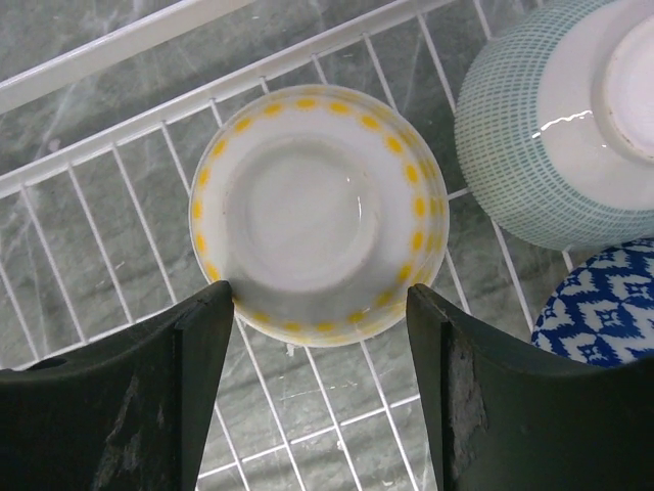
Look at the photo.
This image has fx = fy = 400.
How far must the end effector move forward until its tips are level with the white dish rack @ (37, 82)? Roughly 4.5 centimeters
Left or right of the claw is the white dish rack? Left
